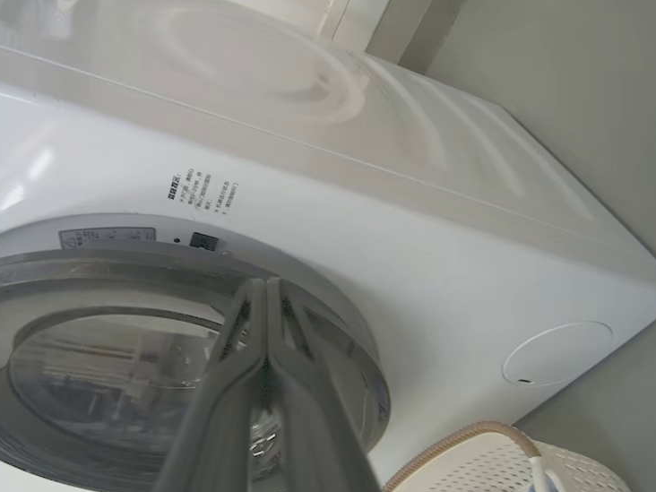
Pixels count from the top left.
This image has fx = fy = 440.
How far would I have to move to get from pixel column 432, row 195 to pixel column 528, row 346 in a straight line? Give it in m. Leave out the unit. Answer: 0.201
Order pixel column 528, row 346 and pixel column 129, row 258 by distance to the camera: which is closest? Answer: pixel column 129, row 258
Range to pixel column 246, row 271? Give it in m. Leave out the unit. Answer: 0.301
